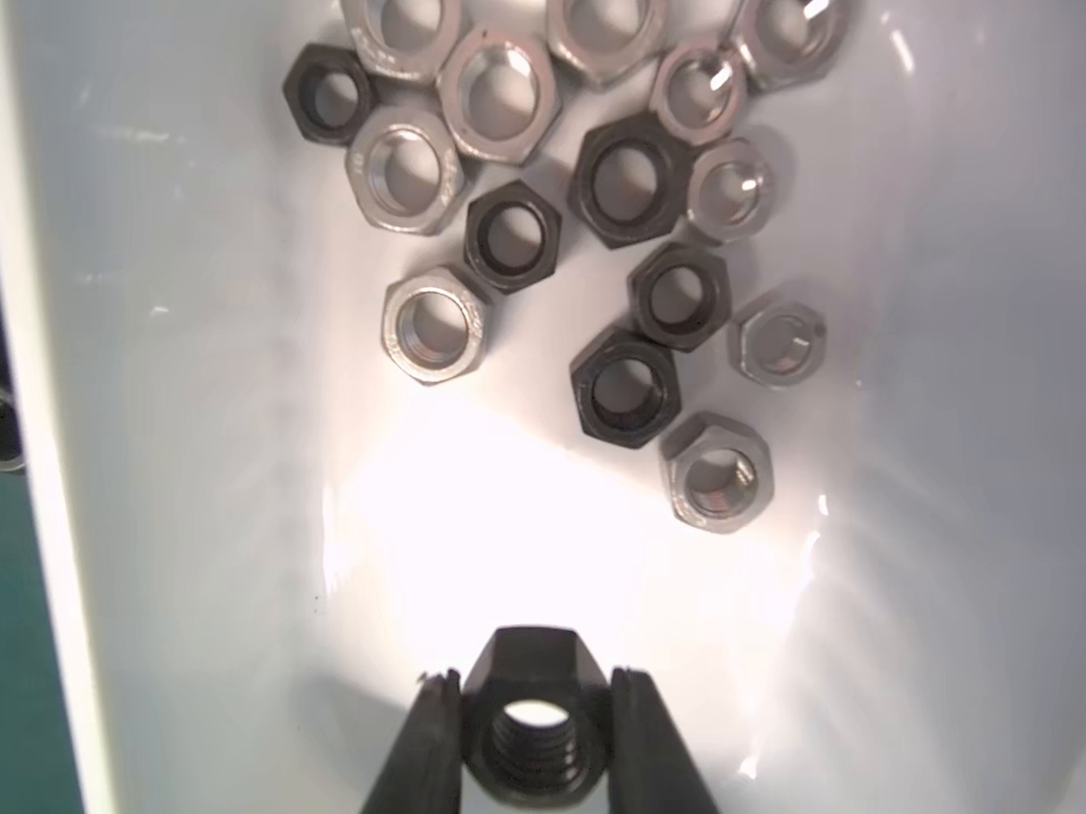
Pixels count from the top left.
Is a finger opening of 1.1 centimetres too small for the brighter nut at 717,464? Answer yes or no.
yes
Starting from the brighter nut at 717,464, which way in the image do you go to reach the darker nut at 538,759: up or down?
down
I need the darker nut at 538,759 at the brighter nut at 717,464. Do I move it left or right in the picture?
right
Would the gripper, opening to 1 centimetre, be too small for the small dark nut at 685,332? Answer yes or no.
yes
